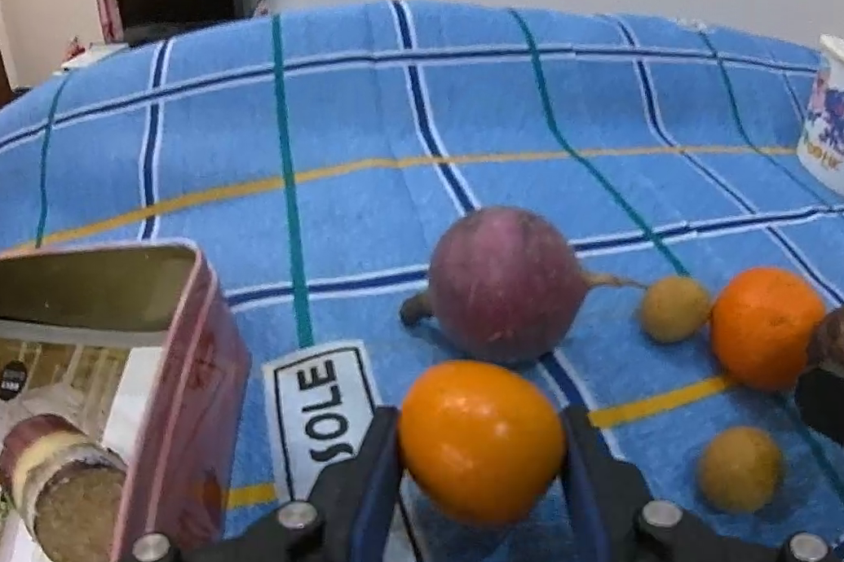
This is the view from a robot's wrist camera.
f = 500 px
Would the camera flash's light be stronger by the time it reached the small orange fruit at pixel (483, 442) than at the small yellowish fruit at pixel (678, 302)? Yes.
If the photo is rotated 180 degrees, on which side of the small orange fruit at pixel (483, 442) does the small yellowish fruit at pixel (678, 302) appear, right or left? Left.
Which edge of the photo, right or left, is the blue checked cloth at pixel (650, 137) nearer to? Right.
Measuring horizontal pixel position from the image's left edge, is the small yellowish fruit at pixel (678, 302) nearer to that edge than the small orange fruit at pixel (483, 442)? No.
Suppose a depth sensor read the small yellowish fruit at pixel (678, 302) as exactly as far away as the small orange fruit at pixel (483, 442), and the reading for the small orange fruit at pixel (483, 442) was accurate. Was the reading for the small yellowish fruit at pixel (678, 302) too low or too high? Too low.
